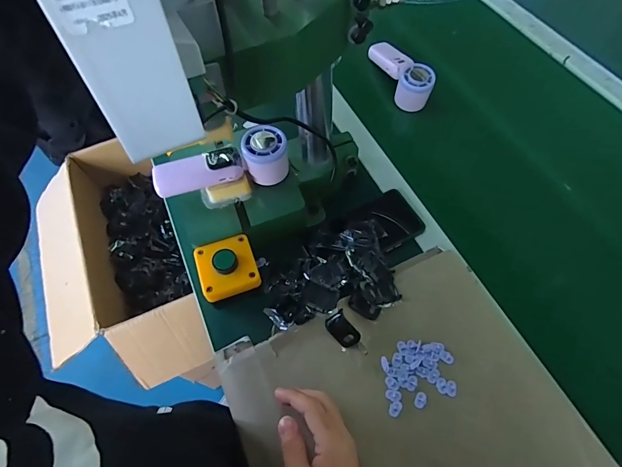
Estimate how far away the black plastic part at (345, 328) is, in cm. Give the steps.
Edge pixels: (330, 314), (354, 346)
Physical span ≈ 4.6 cm
Span in pixels = √((354 - 330)² + (346 - 314)²) = 40 px
Focal length ≈ 370 px
Depth = focal length · physical span / span in pixels = 370 · 4.6 / 40 = 42.5 cm
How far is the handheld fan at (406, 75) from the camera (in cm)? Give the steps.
Edge pixels: (367, 51), (433, 89)
Physical span ≈ 12.9 cm
Span in pixels = √((433 - 367)² + (89 - 51)²) = 76 px
Depth = focal length · physical span / span in pixels = 370 · 12.9 / 76 = 62.8 cm
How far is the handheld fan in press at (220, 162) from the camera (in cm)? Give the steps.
Edge pixels: (152, 168), (287, 152)
Physical span ≈ 17.0 cm
Span in pixels = √((287 - 152)² + (168 - 152)²) = 136 px
Depth = focal length · physical span / span in pixels = 370 · 17.0 / 136 = 46.2 cm
